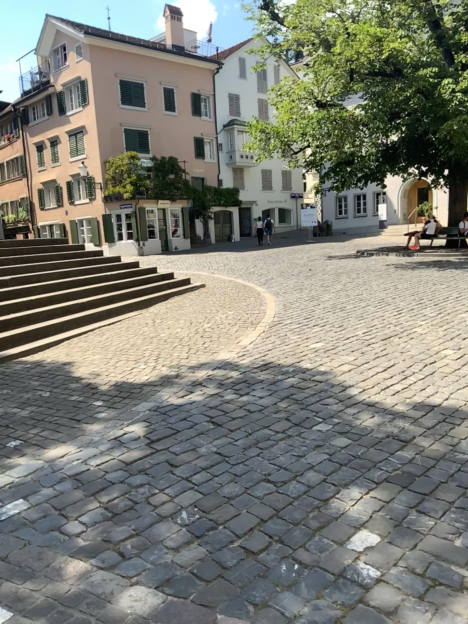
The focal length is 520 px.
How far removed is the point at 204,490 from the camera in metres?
2.93

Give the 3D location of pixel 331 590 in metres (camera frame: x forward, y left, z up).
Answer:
(2.11, -0.39, -1.13)

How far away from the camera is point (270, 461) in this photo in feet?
10.6

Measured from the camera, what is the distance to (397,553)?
2.30 m

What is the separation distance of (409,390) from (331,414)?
2.64ft

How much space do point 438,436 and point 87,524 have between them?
2.24 metres

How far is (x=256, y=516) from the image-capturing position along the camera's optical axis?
264cm

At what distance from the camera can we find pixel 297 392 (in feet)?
14.4

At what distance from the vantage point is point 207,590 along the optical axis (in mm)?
2137

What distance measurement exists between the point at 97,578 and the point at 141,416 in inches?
74.5

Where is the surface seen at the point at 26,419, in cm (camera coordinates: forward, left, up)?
(421, 168, -88)

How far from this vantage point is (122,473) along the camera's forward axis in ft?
10.4

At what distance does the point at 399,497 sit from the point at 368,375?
6.59 ft

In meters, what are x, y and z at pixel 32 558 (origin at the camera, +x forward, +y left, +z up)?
(2.39, 0.93, -1.14)

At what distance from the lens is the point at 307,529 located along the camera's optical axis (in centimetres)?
251

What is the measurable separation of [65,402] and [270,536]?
2.66 meters

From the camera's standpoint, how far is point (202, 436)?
3.64m
